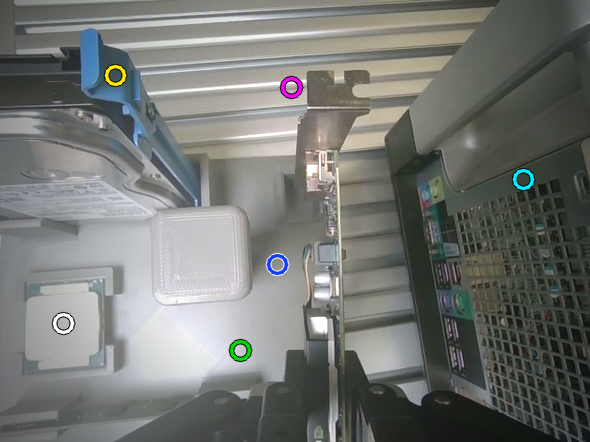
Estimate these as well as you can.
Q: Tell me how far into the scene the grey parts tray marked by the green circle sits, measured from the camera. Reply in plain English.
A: In camera coordinates, the grey parts tray marked by the green circle has a depth of 23.9 centimeters.
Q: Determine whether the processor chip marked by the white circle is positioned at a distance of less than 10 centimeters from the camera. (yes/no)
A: no
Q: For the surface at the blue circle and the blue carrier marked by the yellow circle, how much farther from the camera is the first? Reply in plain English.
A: Subtracting the depth of the blue carrier marked by the yellow circle from that of the surface at the blue circle gives 14.9 centimeters.
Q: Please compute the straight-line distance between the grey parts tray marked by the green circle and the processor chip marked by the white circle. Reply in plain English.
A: The processor chip marked by the white circle lies at a distance from the grey parts tray marked by the green circle of about 10.9 centimeters.
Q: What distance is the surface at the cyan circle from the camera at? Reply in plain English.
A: The distance from the camera to the surface at the cyan circle is 15.3 centimeters.
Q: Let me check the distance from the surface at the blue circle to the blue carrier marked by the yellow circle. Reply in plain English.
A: The surface at the blue circle and the blue carrier marked by the yellow circle sit about 16.9 centimeters from each other.
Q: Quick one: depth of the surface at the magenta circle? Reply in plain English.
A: The scene depth at the surface at the magenta circle is 27.6 centimeters.
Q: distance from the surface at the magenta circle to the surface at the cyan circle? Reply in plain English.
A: The surface at the cyan circle lies at a distance from the surface at the magenta circle of about 17.9 centimeters.
